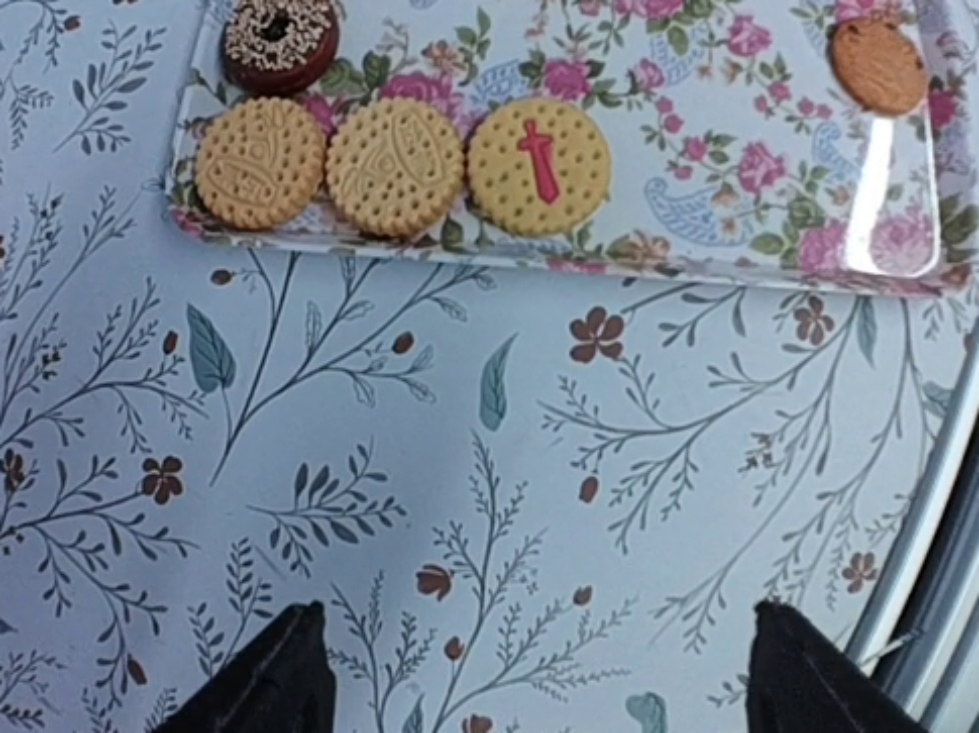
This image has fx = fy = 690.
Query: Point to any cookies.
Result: <396, 166>
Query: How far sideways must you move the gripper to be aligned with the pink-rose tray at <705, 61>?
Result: 2.4 inches to the right.
